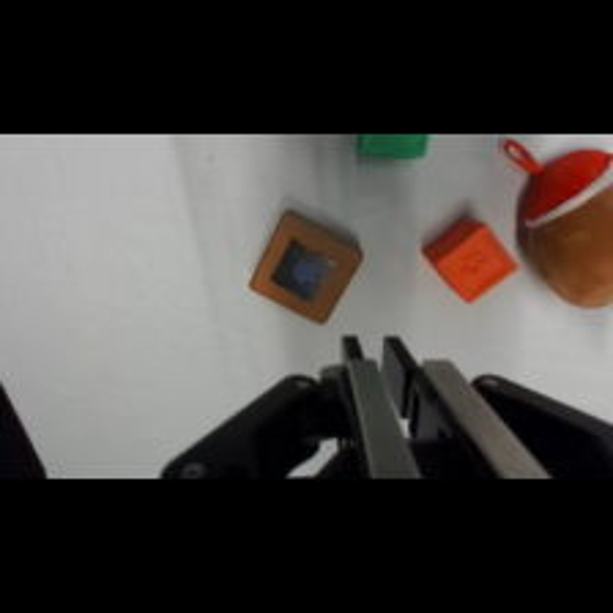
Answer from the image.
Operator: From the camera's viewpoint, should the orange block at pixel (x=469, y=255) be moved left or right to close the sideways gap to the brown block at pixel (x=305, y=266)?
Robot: left
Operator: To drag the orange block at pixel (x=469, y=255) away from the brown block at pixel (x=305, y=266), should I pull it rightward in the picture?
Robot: yes
